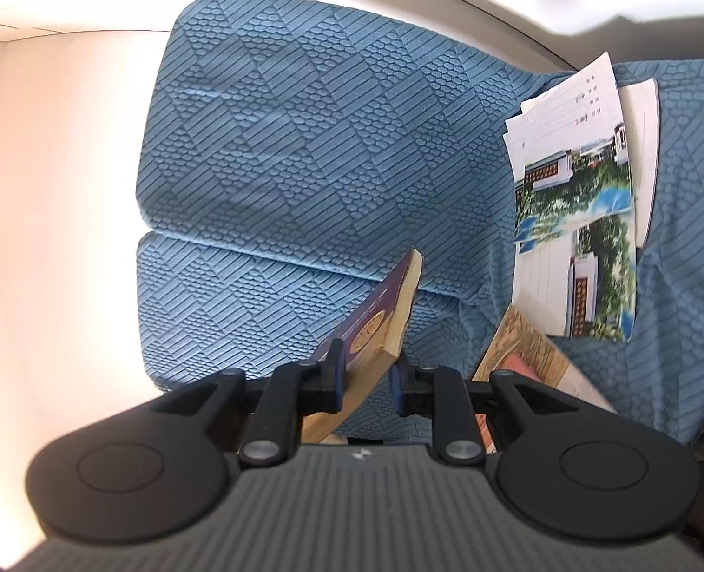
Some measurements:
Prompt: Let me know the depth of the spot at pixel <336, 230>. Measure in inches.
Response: 17.5in

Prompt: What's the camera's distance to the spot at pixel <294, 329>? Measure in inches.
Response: 20.0in

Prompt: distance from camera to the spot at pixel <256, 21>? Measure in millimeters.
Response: 339mm

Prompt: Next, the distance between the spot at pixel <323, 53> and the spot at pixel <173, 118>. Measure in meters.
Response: 0.228m

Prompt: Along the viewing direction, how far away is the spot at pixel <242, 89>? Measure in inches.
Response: 15.7in

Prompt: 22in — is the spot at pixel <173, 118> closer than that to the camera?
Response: yes

